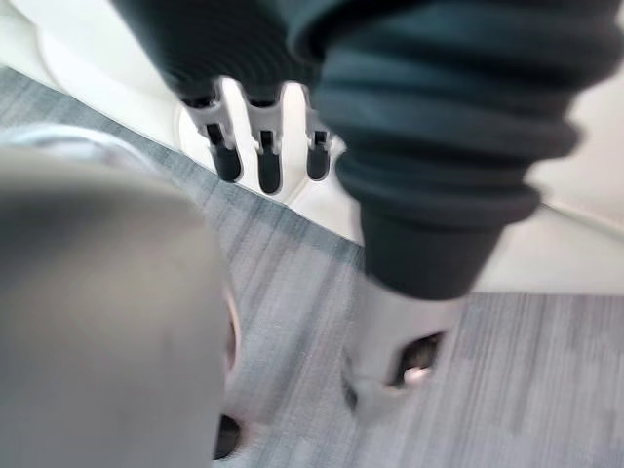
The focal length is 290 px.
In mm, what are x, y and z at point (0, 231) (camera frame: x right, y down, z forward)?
(-123, -4, 113)

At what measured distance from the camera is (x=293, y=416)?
22.38 inches

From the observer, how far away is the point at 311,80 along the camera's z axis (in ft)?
0.278

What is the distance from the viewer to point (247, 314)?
576 mm

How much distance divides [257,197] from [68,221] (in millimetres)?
537

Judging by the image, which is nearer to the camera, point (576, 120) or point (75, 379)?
point (75, 379)

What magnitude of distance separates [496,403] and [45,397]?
33.88 inches

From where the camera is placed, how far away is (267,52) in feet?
0.268

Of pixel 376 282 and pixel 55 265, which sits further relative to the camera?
pixel 55 265

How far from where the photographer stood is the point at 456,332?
2.284ft

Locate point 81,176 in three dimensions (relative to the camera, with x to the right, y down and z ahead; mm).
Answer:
(-131, -36, 162)

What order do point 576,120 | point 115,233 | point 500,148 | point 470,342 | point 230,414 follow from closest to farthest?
point 500,148 → point 115,233 → point 576,120 → point 230,414 → point 470,342

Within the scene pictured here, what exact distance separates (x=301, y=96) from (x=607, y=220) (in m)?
0.289

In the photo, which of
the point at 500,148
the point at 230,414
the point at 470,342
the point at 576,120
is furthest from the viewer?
the point at 470,342

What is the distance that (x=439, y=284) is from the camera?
0.062 m

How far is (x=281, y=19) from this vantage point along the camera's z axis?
2.55 inches

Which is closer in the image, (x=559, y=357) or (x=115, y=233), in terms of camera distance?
(x=115, y=233)

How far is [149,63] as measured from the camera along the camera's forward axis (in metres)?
0.284

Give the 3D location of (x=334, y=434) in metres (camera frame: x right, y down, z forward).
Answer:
(0.029, 0.380, 0.584)

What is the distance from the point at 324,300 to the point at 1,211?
562mm

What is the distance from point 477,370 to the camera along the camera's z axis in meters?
0.696

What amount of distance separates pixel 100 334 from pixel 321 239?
1.844 ft

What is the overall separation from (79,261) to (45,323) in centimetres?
2.2
